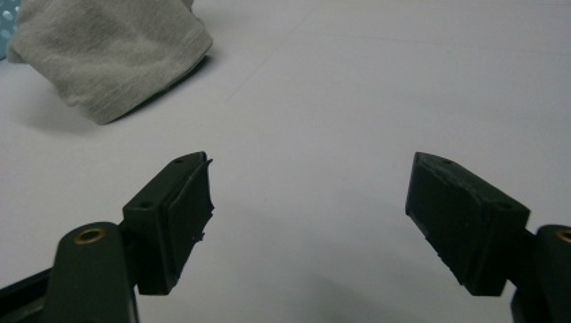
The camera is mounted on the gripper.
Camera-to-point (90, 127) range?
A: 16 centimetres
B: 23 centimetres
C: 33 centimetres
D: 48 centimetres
B

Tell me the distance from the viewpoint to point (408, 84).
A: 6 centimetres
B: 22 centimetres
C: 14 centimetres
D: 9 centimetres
B

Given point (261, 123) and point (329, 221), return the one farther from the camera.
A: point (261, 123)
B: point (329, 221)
A

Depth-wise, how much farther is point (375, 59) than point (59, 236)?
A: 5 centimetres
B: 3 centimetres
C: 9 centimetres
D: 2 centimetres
C

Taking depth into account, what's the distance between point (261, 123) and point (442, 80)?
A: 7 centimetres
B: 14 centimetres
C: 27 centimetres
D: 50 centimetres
B

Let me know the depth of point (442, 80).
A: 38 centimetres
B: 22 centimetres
B

